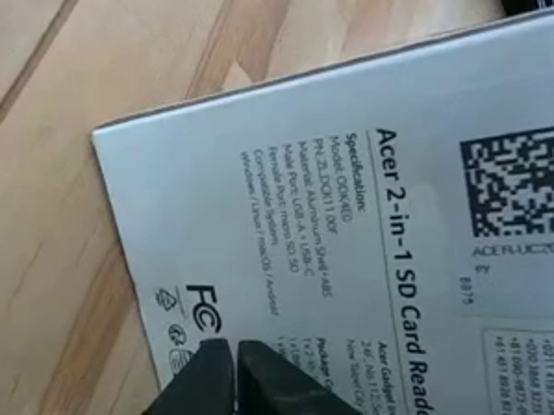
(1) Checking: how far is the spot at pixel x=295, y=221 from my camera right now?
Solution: I'd say 10.3cm.
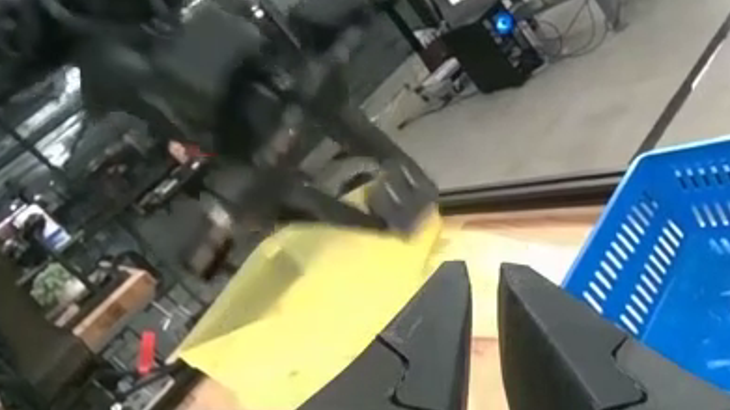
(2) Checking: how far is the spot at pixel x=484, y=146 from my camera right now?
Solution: I'd say 321.2cm.
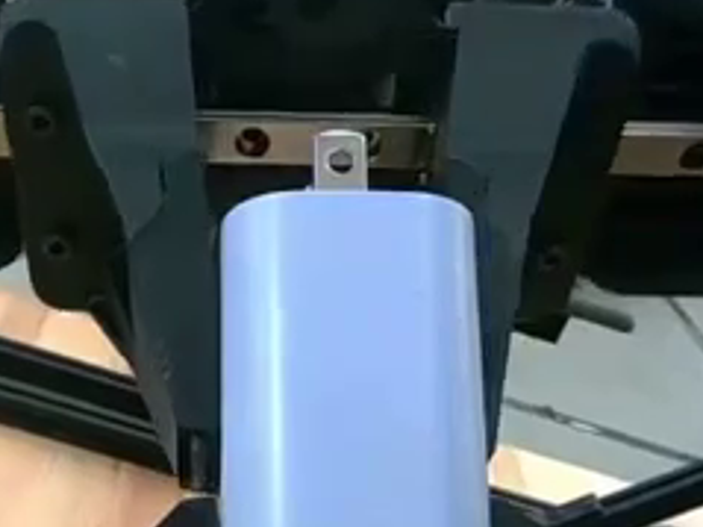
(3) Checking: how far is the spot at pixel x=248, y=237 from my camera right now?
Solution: I'd say 9.8cm.
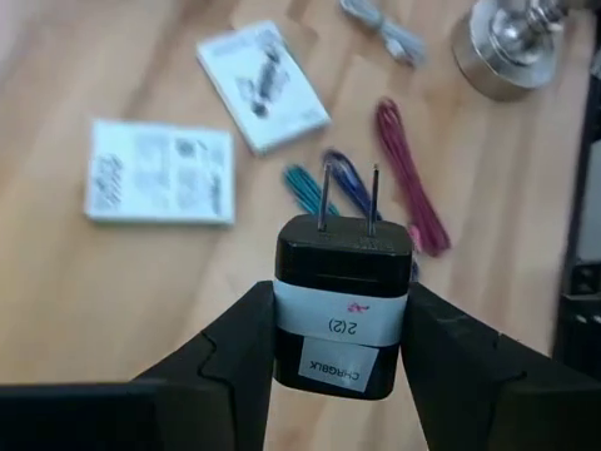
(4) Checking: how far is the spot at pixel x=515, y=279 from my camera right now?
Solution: I'd say 44.3cm.
